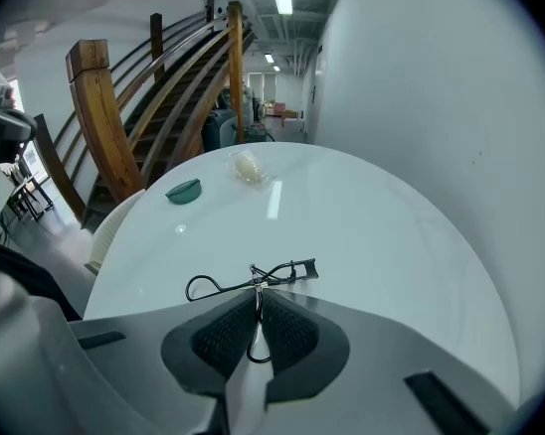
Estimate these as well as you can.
The 3D distance between the spot at [272, 245] and the spot at [299, 280] comes to 1.8 inches.
The distance between the lens and the spot at [325, 186] is 9.8 inches.
From the lens, the spot at [162, 228] is about 6.4 inches away.
The spot at [272, 245] sits 6.1 inches from the camera.
Weighing the spot at [253, 115] against the spot at [303, 136] for camera distance, the nearer is the spot at [253, 115].
The spot at [299, 280] is at a depth of 4.9 inches.
The range from the camera to the spot at [296, 133] is 148.6 inches.
